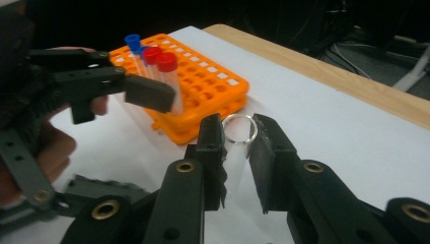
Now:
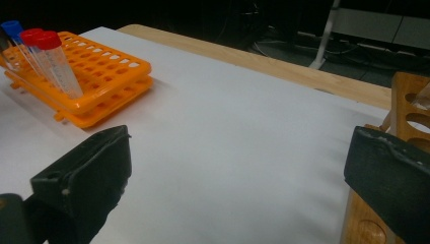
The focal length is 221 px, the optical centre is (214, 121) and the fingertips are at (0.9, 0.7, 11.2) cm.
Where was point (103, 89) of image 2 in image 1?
[204, 109]
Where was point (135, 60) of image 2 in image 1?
[234, 77]
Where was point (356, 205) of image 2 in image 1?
out of view
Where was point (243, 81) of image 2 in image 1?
[348, 114]
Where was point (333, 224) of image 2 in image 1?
out of view
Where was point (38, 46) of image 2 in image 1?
[157, 66]
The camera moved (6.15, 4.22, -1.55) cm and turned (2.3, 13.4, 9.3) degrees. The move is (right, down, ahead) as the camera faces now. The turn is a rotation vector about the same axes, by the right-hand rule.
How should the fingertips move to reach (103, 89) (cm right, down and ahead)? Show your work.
Same point in image 1: (204, 109)
Lens distortion: small
Without the rotation = (204, 109) rotated by (-2.3, -13.4, -9.3) degrees = (150, 124)
Disparity in x = 150 - 103 = 47 px
Pixels from centre = 150 - 214 = -64 px
Depth = (focal length × move right - pixels from centre × move ahead) / disparity = (221 × 6.15 - (-64) × (-1.55)) / 47 = (1359.15 - 99.2) / 47 = 1259.95 / 47 = 26.8 cm
Right of the camera = (x - centre x) × depth / focal length = (103 - 214) × 26.8 / 221 = -13.5 cm
Down from the camera = (y - centre y) × depth / focal length = (89 - 121) × 26.8 / 221 = -3.9 cm
From the fingertips = (right, down, depth) - fingertips = (-13.5, -3.9, 26.8) - (0.9, 0.7, 11.2) = (-14.4, -4.6, 15.6) cm
Between the fingers? no
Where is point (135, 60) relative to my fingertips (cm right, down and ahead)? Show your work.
Same point in image 1: (234, 77)
Lens distortion: small
Without the rotation = (234, 77) rotated by (-2.3, -13.4, -9.3) degrees = (176, 87)
Disparity in x = 176 - 135 = 41 px
Pixels from centre = 176 - 214 = -38 px
Depth = (focal length × move right - pixels from centre × move ahead) / disparity = (221 × 6.15 - (-38) × (-1.55)) / 41 = (1359.15 - 58.9) / 41 = 1300.25 / 41 = 31.7 cm
Right of the camera = (x - centre x) × depth / focal length = (135 - 214) × 31.7 / 221 = -11.3 cm
Down from the camera = (y - centre y) × depth / focal length = (60 - 121) × 31.7 / 221 = -8.7 cm
From the fingertips = (right, down, depth) - fingertips = (-11.3, -8.7, 31.7) - (0.9, 0.7, 11.2) = (-12.2, -9.4, 20.5) cm
Between the fingers? no
